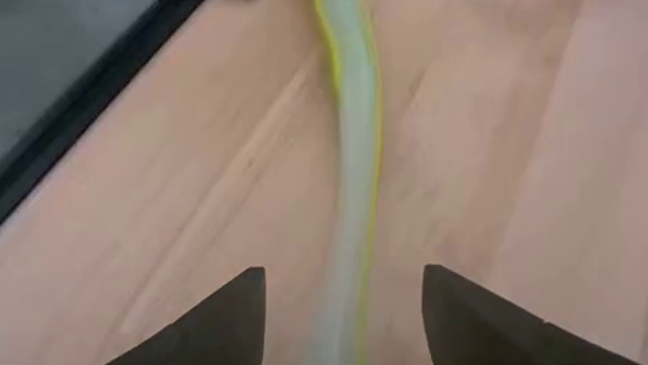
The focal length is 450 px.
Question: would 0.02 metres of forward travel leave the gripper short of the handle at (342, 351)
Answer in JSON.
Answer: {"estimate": false}

